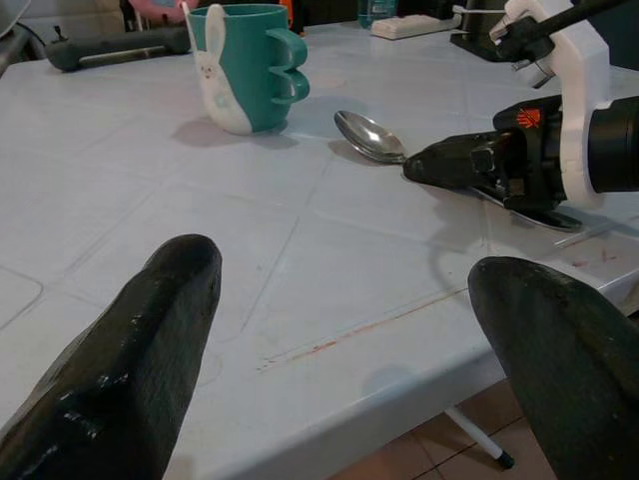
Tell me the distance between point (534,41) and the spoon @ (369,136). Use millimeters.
142
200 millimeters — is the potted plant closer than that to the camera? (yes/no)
Not found
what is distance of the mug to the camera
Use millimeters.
309
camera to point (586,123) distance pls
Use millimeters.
195
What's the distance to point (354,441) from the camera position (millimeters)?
166
